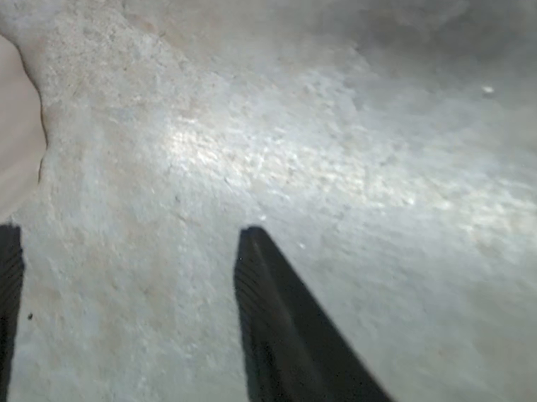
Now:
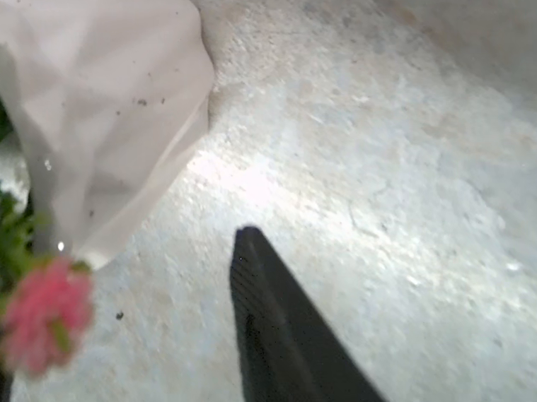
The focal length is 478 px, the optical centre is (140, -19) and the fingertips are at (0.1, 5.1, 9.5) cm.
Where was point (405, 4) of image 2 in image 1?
[144, 16]
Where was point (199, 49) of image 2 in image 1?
[19, 80]
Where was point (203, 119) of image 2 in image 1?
[36, 138]
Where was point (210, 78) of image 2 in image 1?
[36, 102]
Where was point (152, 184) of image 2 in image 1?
out of view
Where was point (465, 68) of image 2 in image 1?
[192, 59]
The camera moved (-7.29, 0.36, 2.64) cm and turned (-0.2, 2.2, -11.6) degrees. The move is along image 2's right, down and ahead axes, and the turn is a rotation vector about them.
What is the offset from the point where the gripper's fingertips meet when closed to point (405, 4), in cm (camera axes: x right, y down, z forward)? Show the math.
Match in image 1: (144, 16)
Lens distortion: small
With the camera's turn undone = (144, 16) rotated by (0.2, -2.2, 11.6) degrees = (119, 13)
Parallax in x = 119 - 405 = -286 px
Pixels from centre = 119 - 140 = -21 px
Depth = (focal length × move right - pixels from centre × move ahead) / parallax = (478 × (-7.29) - (-21) × 2.64) / (-286) = (-3484.62 - (-55.44)) / (-286) = -3429.18 / (-286) = 12.0 cm
Right of the camera = (x - centre x) × depth / focal length = (405 - 140) × 12.0 / 478 = 6.7 cm
Down from the camera = (y - centre y) × depth / focal length = (4 - (-19)) × 12.0 / 478 = 0.6 cm
From the fingertips = (right, down, depth) - fingertips = (6.7, 0.6, 12.0) - (0.1, 5.1, 9.5) = (6.6, -4.5, 2.5) cm
Would closing now pinch that exact spot? no
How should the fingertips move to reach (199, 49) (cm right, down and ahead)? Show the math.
Match in image 1: (19, 80)
Lens distortion: small
With the camera's turn undone = (19, 80) rotated by (0.2, -2.2, 11.6) degrees = (-18, 51)
Parallax in x = -18 - 199 = -217 px
Pixels from centre = -18 - 140 = -158 px
Depth = (focal length × move right - pixels from centre × move ahead) / parallax = (478 × (-7.29) - (-158) × 2.64) / (-217) = (-3484.62 - (-417.12)) / (-217) = -3067.5 / (-217) = 14.1 cm
Right of the camera = (x - centre x) × depth / focal length = (199 - 140) × 14.1 / 478 = 1.7 cm
Down from the camera = (y - centre y) × depth / focal length = (49 - (-19)) × 14.1 / 478 = 2.0 cm
From the fingertips = (right, down, depth) - fingertips = (1.7, 2.0, 14.1) - (0.1, 5.1, 9.5) = (1.6, -3.1, 4.6) cm
Would closing now pinch that exact spot? no
